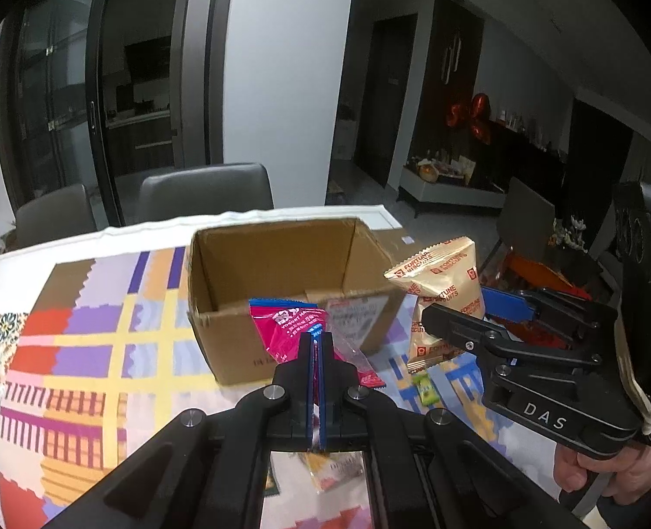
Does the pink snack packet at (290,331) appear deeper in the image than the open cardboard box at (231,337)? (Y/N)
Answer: N.
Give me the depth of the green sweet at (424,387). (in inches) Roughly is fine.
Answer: 13
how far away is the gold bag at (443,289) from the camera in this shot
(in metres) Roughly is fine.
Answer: 0.15
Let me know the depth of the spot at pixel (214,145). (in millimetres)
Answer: 1194
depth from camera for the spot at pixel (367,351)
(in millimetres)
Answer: 365
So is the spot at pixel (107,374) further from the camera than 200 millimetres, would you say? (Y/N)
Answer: Y.
